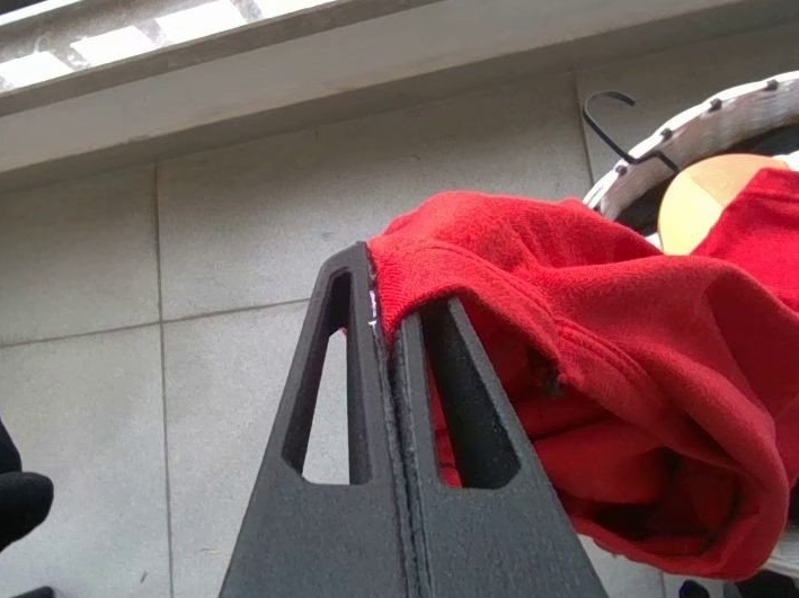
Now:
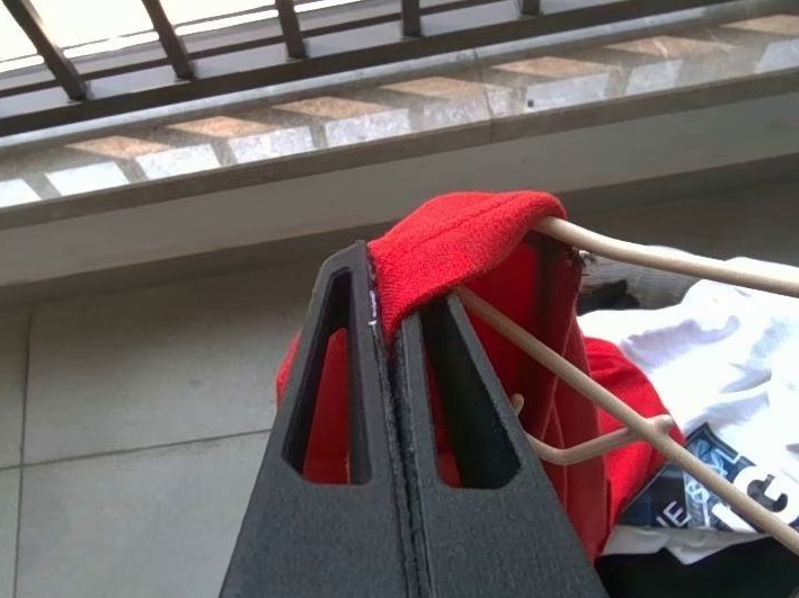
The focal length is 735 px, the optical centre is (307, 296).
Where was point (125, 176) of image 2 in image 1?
[241, 15]
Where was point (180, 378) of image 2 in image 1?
[312, 232]
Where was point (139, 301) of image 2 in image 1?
[264, 151]
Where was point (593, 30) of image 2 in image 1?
out of view
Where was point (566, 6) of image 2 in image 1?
out of view
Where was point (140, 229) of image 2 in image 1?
[261, 73]
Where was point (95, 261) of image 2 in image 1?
[216, 112]
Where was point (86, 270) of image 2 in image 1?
[208, 122]
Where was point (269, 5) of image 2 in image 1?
out of view
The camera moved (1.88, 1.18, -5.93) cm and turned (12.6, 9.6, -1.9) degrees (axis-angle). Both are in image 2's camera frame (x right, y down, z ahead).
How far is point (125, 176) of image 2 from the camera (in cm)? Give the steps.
Same point in image 1: (241, 15)
Lens distortion: small
With the camera's turn undone = (241, 15) rotated by (-12.6, -9.6, 1.9) degrees = (127, 180)
Disparity in y = 180 - 176 = 4 px, too small to triangulate
Estimated depth ≈ 86.4 cm
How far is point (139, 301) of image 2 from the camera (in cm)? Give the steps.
Same point in image 1: (264, 151)
Lens distortion: small
With the camera's turn undone = (264, 151) rotated by (-12.6, -9.6, 1.9) degrees = (142, 310)
Disparity in y = 310 - 301 = 9 px, too small to triangulate
Estimated depth ≈ 110.9 cm
